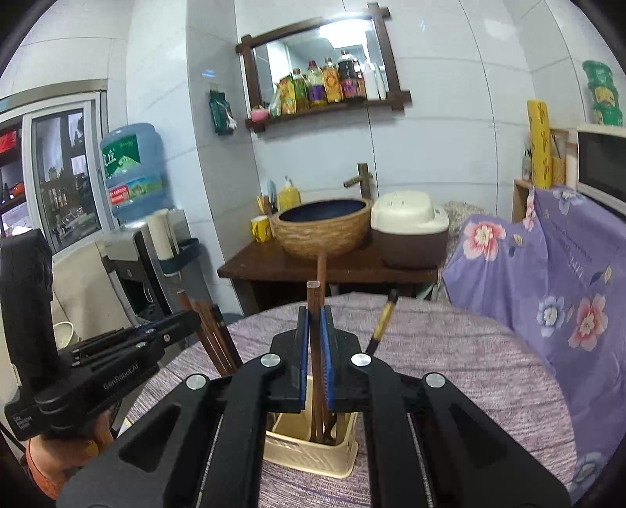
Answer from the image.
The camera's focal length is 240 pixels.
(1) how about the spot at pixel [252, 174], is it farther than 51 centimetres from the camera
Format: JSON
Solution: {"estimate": true}
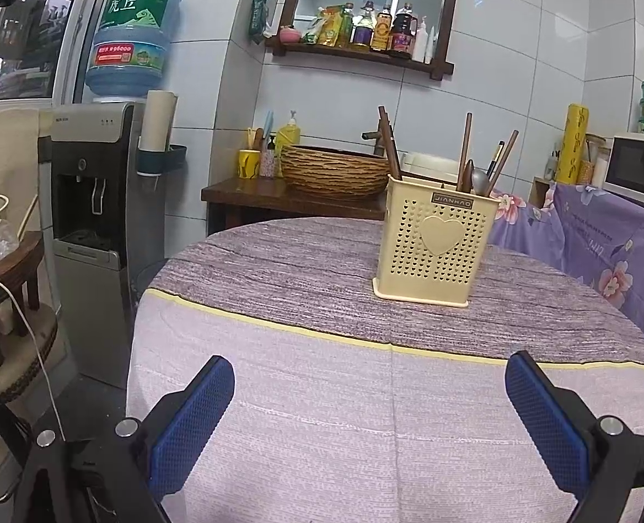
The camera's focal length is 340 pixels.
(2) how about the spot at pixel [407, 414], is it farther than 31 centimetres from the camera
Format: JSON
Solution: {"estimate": false}
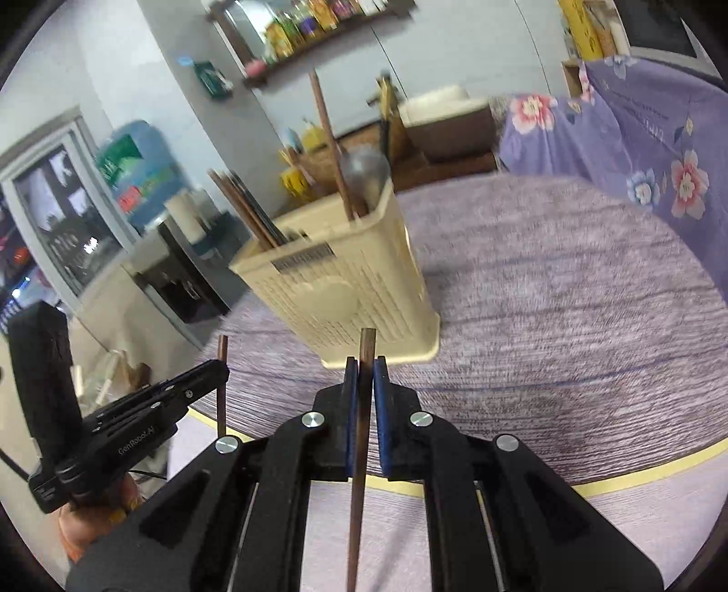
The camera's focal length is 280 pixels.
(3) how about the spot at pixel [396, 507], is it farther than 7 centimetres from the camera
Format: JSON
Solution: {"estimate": true}
